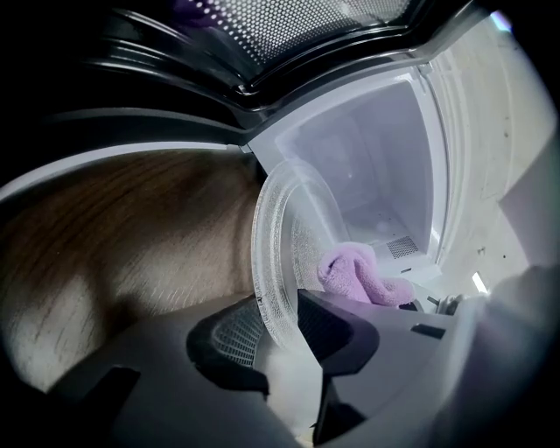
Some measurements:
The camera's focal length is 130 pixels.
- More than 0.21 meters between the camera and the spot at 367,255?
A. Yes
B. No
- B. No
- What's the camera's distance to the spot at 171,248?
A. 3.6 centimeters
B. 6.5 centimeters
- B. 6.5 centimeters
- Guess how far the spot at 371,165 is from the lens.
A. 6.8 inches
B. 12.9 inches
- B. 12.9 inches
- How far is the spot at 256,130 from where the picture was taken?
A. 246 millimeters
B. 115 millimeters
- B. 115 millimeters
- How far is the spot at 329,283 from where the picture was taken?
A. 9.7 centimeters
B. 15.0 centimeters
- A. 9.7 centimeters
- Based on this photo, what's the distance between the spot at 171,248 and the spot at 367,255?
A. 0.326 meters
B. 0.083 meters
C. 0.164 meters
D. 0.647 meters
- C. 0.164 meters
